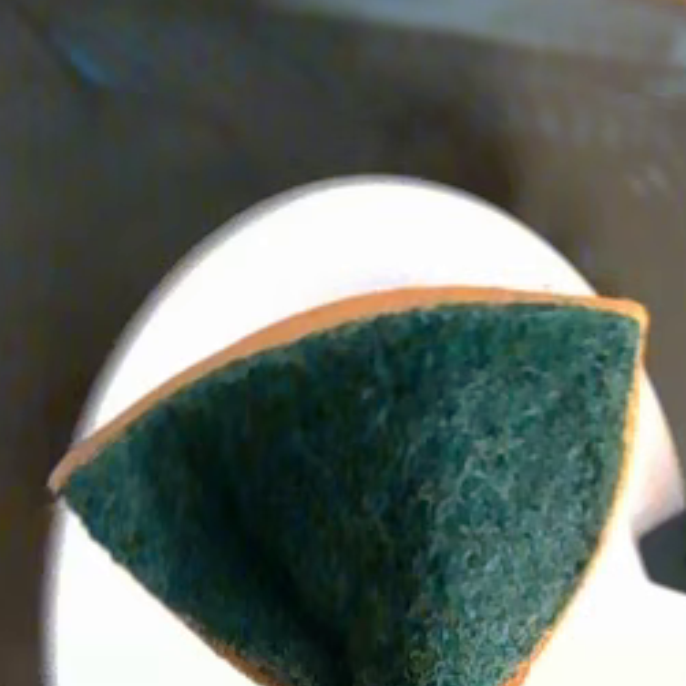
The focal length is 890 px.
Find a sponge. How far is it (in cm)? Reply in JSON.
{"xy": [351, 490], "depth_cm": 8.3}
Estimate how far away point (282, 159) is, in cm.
21.5
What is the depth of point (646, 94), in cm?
32.8
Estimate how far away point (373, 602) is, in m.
0.083
